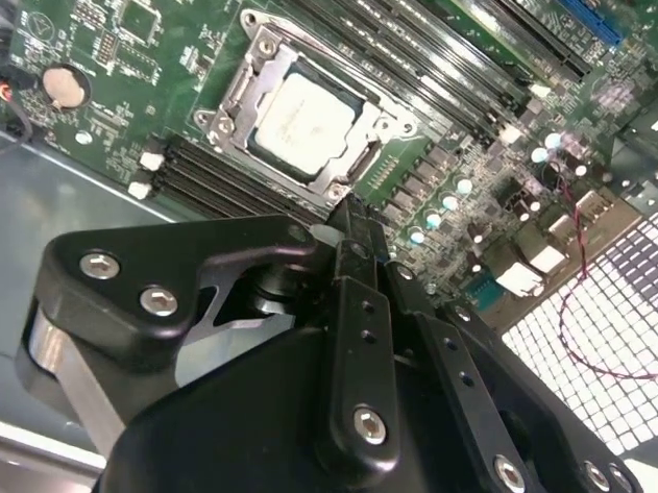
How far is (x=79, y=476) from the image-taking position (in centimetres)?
13.6

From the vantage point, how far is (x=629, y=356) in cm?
18.0

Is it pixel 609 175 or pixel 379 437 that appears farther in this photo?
pixel 609 175

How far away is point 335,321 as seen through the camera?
85mm

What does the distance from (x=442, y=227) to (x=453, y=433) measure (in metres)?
0.19

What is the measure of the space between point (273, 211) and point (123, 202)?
8.6 cm

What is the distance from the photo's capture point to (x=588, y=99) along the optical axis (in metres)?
0.21

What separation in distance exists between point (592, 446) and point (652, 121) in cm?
19.0

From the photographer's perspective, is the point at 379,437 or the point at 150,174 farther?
the point at 150,174

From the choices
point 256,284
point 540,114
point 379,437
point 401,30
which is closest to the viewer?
point 379,437

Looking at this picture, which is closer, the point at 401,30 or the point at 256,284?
the point at 256,284

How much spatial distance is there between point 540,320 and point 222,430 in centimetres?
21.8

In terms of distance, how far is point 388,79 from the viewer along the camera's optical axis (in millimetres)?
205

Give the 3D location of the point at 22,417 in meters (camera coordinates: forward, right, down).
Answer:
(0.129, -0.097, 0.054)

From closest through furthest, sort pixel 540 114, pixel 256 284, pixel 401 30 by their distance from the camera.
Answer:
1. pixel 256 284
2. pixel 401 30
3. pixel 540 114

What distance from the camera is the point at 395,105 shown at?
8.33 inches

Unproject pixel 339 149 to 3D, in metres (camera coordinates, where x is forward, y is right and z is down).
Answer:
(0.220, 0.006, -0.052)

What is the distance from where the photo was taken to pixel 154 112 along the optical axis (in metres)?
0.22

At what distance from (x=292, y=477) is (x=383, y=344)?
0.03 m

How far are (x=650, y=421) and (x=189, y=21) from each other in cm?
26.3

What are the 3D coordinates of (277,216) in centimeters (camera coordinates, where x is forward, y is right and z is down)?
(11.2, -1.4, -0.8)

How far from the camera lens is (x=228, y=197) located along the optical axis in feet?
0.80

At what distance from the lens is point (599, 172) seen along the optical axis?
0.739ft
